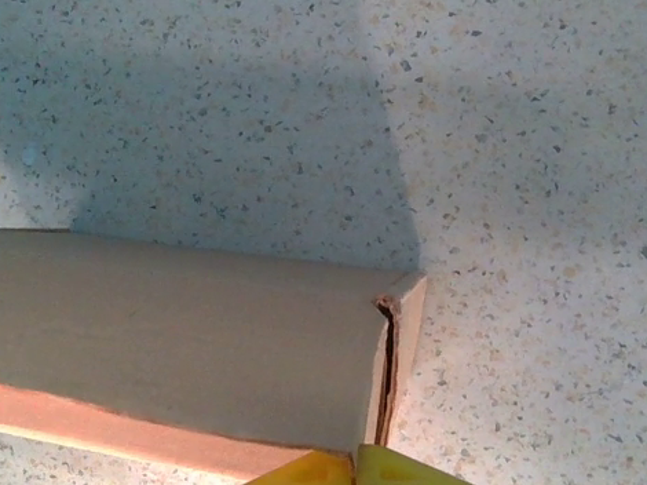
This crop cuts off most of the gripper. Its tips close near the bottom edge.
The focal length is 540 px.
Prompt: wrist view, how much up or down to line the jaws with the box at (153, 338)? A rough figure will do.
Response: 0.01 m up

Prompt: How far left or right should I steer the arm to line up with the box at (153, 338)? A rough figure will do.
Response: 0.04 m left

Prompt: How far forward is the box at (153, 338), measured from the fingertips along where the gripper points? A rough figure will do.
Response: 0.03 m

